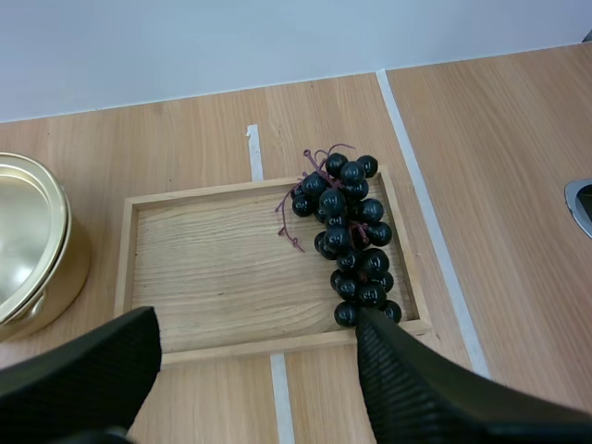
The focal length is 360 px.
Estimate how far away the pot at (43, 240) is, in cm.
31.0
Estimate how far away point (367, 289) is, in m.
0.271
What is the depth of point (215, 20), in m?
0.353
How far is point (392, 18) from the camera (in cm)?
37.8
